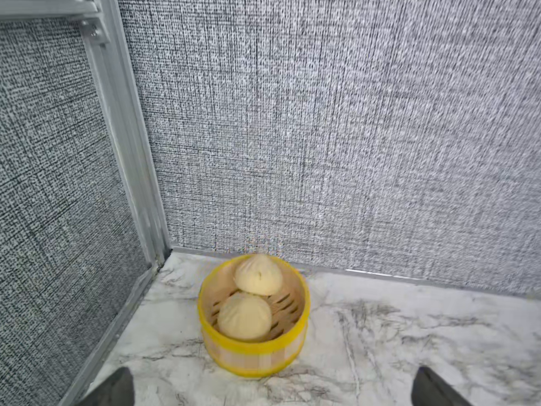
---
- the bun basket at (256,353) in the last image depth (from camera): 0.32 metres
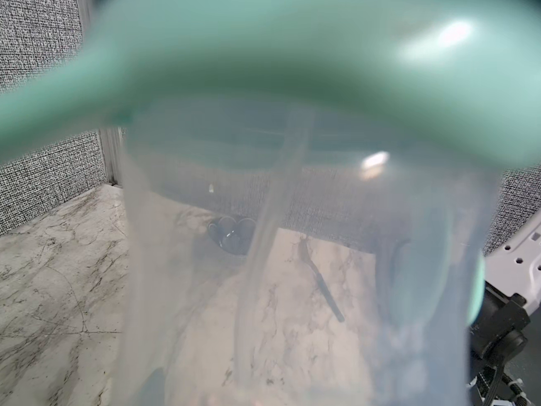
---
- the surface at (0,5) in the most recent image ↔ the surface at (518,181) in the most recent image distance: 0.96 metres
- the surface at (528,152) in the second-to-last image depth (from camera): 0.41 metres
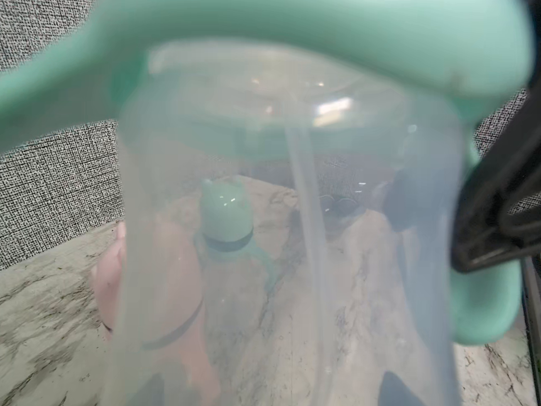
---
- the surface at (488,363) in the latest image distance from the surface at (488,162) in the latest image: 0.39 metres
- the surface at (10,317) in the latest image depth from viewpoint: 0.34 metres
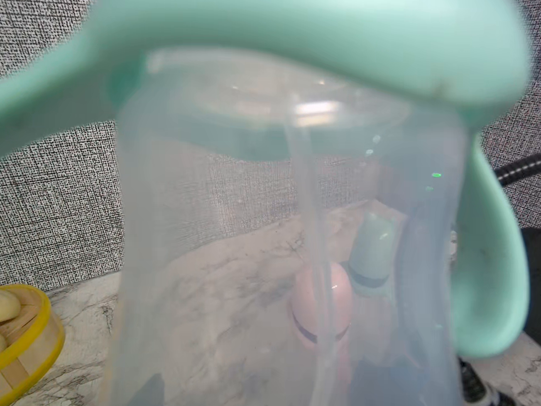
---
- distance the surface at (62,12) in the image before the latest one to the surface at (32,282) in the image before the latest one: 0.39 metres
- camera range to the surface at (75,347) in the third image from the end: 0.33 metres
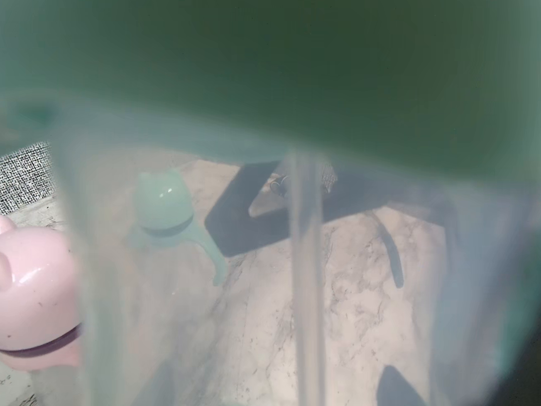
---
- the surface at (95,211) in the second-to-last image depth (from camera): 0.52 metres
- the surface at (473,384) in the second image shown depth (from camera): 0.36 metres
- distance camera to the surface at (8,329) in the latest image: 0.15 metres
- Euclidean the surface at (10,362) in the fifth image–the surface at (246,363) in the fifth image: 0.16 metres
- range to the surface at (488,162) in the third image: 0.07 metres
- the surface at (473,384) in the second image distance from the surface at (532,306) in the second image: 0.14 metres
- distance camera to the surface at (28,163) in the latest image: 0.49 metres
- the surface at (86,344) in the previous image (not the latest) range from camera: 0.39 metres
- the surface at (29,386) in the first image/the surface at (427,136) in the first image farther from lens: The surface at (427,136) in the first image
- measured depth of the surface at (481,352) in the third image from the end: 0.34 metres
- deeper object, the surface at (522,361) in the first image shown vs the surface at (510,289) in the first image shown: The surface at (510,289) in the first image shown
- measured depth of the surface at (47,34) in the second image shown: 0.54 metres
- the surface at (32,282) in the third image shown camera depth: 0.39 metres
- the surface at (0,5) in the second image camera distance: 0.46 metres
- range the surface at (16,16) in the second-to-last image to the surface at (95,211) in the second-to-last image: 0.29 metres
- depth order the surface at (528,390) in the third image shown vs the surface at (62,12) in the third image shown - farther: The surface at (62,12) in the third image shown
